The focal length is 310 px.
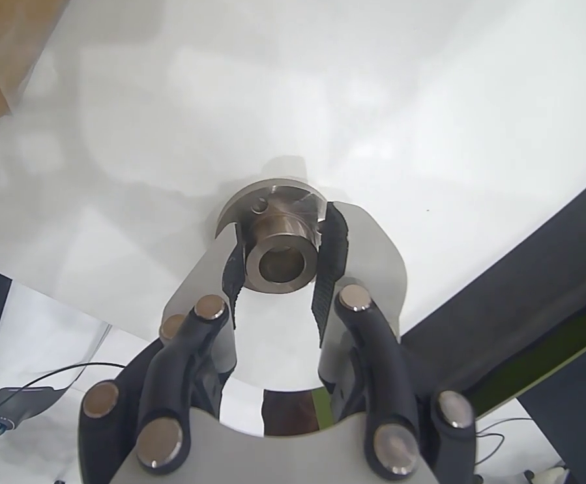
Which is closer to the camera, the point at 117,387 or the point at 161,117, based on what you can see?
the point at 117,387

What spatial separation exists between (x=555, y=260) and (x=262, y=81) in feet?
1.750

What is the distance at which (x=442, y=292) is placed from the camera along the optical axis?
0.580ft

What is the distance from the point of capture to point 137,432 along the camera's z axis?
0.202 feet

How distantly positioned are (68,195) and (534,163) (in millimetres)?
208

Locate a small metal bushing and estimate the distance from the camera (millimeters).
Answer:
(278,263), 125 millimeters

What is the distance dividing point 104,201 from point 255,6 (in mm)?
97

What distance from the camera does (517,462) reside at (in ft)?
6.511

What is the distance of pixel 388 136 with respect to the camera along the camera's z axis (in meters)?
0.129

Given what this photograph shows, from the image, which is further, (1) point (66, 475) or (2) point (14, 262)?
(1) point (66, 475)

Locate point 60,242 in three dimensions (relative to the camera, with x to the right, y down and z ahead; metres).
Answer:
(-0.106, 0.001, 0.136)

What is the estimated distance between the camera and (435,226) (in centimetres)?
15.4

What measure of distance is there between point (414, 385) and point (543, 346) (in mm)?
639

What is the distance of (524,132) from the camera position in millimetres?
134

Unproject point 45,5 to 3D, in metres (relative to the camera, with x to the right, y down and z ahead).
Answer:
(-0.073, -0.070, 0.082)

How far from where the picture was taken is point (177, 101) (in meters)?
0.114

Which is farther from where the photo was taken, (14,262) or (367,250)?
(14,262)

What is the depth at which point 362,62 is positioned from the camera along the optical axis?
0.373ft
